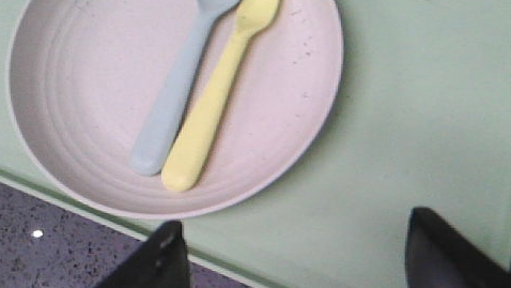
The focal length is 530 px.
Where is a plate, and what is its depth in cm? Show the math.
Location: (104, 26)
Opposite edges: (8, 64), (341, 64)
Size in the image = 341 - 8 = 333 px
Real size ≈ 19.3 cm
Depth = focal length * real size / size in the image = 530 * 19.3 / 333 = 30.7 cm
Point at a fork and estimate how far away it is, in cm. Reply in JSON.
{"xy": [258, 9], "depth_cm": 33.2}
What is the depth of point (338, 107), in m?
0.317
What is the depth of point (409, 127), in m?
0.311
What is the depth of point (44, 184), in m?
0.306
